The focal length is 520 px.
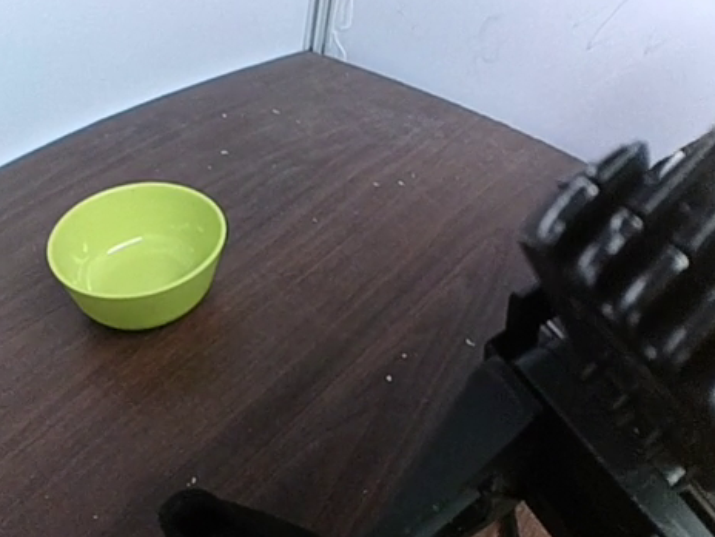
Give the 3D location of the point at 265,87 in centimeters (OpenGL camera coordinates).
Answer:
(-11.7, 23.0, -62.7)

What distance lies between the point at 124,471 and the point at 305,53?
2.225 feet

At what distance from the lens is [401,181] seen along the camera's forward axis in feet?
1.602

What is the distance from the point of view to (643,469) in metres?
0.093

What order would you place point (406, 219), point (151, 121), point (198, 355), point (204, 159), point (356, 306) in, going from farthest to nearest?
point (151, 121) → point (204, 159) → point (406, 219) → point (356, 306) → point (198, 355)

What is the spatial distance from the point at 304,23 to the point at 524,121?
378 mm

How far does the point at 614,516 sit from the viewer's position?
96 mm

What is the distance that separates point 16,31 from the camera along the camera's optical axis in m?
0.398

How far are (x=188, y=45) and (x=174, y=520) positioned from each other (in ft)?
1.965

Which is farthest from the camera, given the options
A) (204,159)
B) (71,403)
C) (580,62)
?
(580,62)

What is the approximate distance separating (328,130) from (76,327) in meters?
0.348

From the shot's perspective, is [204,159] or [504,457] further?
[204,159]

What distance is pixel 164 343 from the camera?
0.302 meters

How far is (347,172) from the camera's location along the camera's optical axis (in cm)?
48.8

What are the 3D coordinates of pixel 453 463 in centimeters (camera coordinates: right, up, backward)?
(2.1, -4.3, -10.9)

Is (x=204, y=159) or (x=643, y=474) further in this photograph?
(x=204, y=159)

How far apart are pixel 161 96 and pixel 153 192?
0.983 ft

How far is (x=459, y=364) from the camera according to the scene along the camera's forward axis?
1.065 ft

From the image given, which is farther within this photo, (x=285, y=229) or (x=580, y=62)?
(x=580, y=62)

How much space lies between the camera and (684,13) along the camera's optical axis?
493mm

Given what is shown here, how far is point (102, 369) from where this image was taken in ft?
0.919

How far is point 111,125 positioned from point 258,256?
0.277 metres

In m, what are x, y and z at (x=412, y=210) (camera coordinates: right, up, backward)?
(0.048, 0.051, -0.452)
